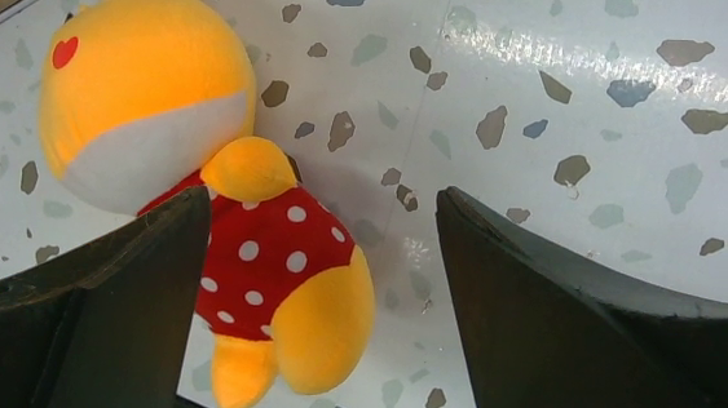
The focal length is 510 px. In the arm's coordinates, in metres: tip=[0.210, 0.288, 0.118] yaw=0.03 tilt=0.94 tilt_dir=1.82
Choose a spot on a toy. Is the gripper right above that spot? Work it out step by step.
Toy: at (148, 93)
Where the gripper would land: (384, 179)
Error right in the image: about -0.070 m
Error up in the image: about 0.034 m
Image right, in the arm's axes = (cos(yaw), sin(yaw)) = (cos(0.03), sin(0.03)) = (1.000, 0.030)
Image up, in the arm's axes = (-sin(yaw), cos(yaw)) = (-0.030, 1.000)
Move = error right * image right + error up * image up = -0.070 * (1.000, 0.030) + 0.034 * (-0.030, 1.000) = (-0.071, 0.032) m
Target = tip + move = (0.210, 0.288) + (-0.071, 0.032) = (0.139, 0.320) m
Length of the move = sqrt((-0.071)^2 + 0.032^2) = 0.078 m
Lined up (within 0.02 m)? 0.078 >= 0.02, so no
